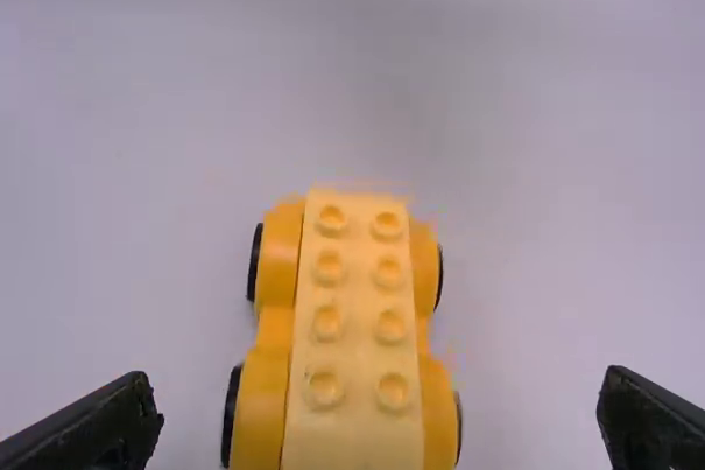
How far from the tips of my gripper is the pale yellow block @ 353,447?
I estimate 2 cm.

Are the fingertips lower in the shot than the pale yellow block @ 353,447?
No.

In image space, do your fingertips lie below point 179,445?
No.

